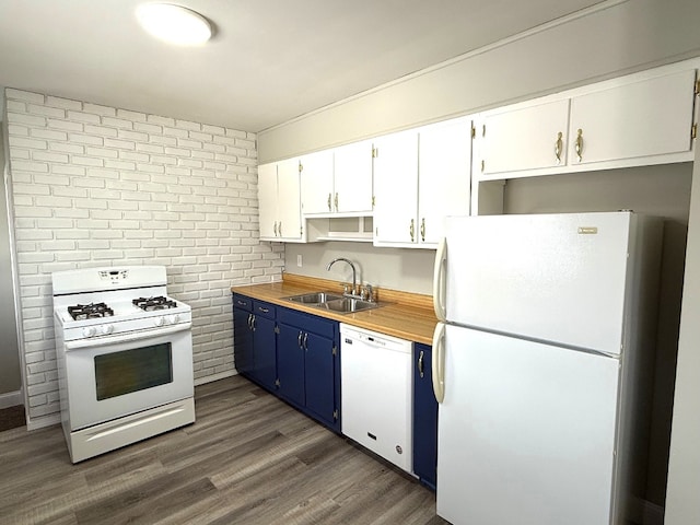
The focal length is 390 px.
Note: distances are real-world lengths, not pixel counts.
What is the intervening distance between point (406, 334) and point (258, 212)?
97.2 inches

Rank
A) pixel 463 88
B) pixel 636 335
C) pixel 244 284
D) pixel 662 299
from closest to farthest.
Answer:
pixel 636 335 → pixel 662 299 → pixel 463 88 → pixel 244 284

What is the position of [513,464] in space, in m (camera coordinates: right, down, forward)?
(0.70, 0.87, 1.67)

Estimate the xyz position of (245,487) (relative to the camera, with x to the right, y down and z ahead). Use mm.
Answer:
(-620, 1334, 2301)

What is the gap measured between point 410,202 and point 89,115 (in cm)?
265

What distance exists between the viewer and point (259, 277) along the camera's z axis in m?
4.13

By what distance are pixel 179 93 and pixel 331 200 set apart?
54.2 inches

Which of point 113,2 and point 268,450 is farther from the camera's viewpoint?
point 268,450

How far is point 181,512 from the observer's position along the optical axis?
2098 millimetres

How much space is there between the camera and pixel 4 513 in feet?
6.87

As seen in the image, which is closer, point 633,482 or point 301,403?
point 633,482

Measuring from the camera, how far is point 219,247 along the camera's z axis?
384 cm

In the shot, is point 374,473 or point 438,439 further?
point 374,473

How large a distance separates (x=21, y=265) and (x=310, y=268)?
2.29 metres

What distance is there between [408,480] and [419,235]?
1.50m

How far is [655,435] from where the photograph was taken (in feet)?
6.06

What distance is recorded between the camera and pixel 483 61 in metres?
2.21

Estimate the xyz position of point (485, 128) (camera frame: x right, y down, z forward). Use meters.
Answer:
(0.74, -0.73, 2.12)

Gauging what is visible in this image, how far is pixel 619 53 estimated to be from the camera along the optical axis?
175 centimetres

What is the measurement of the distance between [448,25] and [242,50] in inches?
45.1

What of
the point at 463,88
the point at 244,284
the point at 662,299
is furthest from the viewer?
the point at 244,284

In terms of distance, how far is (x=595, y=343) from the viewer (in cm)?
142

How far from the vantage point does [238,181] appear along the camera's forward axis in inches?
155
